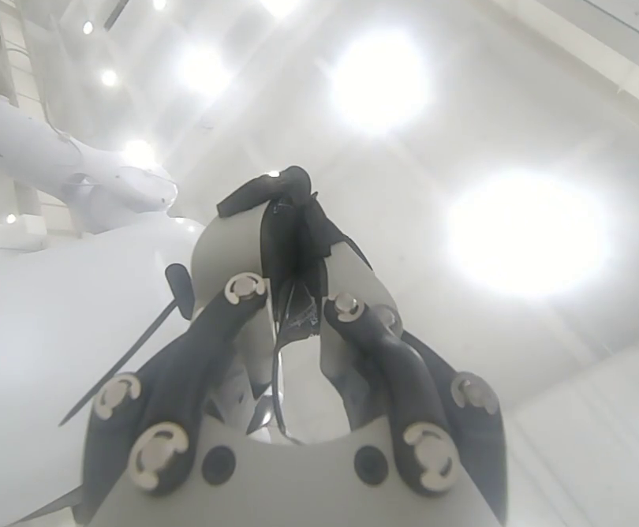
Looking at this photo, is the spot at <170, 379> or the spot at <246, 2> farther from where the picture was taken? -> The spot at <246, 2>
Depth reading at the spot at <312, 155>? A rough figure will do. -> 4.9 metres
If I'm looking through this camera, how far away is the spot at <195, 6>? A rough figure will do. -> 4.9 metres
Please tell me the depth of the spot at <199, 47> as seen from the camera. A rough figure will do. -> 5.0 metres
Are the camera and the spot at <491, 178> separated by more than 1.9 metres? -> Yes
Depth to the spot at <384, 215>, please. A rough figure will do. -> 4.9 metres
